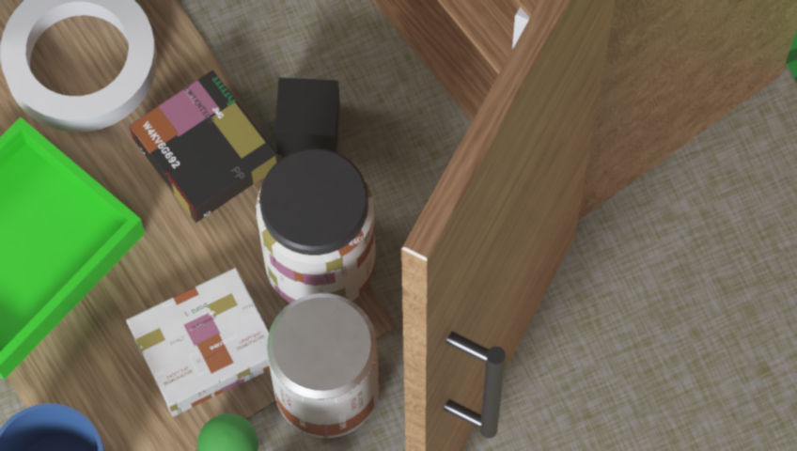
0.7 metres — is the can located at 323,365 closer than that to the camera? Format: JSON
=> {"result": false}
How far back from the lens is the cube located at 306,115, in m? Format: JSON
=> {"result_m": 1.87}
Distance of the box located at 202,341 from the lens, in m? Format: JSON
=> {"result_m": 1.83}
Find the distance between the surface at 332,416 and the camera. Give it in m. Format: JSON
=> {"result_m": 1.78}
